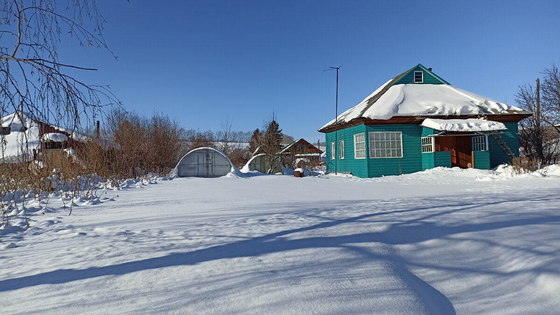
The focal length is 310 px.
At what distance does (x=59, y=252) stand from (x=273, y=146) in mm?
18757

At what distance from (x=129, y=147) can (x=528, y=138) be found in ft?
73.3

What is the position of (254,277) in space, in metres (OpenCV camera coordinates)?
(-0.19, 0.90, 2.30)

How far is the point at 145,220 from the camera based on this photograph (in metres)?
4.32

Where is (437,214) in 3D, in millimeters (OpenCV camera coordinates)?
(2228, 804, 4367)

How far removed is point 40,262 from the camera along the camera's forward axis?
9.08 ft

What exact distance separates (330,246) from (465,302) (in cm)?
118

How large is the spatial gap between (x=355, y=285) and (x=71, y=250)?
2.71 meters

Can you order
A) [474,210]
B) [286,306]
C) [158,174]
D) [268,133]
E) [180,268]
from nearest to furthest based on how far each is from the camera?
[286,306], [180,268], [474,210], [158,174], [268,133]

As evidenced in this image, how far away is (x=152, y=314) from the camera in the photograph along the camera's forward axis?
6.08 feet

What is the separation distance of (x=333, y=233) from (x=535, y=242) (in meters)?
1.95

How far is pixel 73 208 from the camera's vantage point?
19.4 ft

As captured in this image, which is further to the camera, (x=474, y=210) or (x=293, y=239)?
(x=474, y=210)

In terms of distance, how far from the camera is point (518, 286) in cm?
226

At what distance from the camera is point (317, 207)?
204 inches

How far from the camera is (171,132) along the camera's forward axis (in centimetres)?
2128

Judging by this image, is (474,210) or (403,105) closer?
(474,210)

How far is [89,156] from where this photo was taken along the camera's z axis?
1002cm

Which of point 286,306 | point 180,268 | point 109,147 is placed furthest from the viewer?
point 109,147

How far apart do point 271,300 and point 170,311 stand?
2.05ft

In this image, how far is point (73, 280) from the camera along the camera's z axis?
235 cm

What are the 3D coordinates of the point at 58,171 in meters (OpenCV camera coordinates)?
(-5.72, 0.36, 7.95)

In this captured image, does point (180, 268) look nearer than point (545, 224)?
Yes
